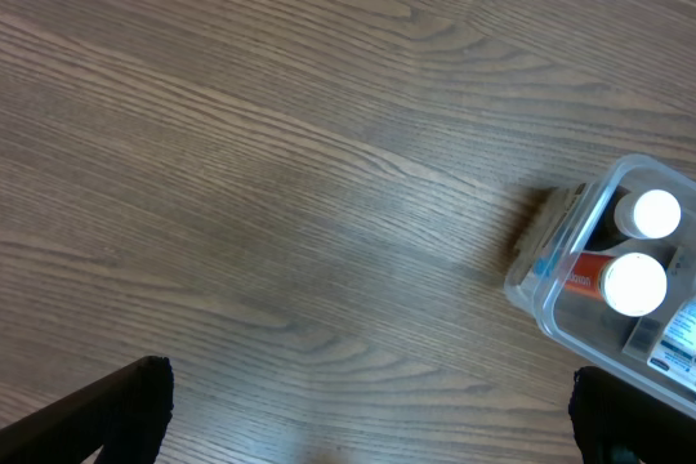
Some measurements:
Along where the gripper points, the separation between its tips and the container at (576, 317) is 9 inches.
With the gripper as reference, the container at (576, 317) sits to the right.
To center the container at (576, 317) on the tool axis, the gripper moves 7 inches right and 6 inches down.
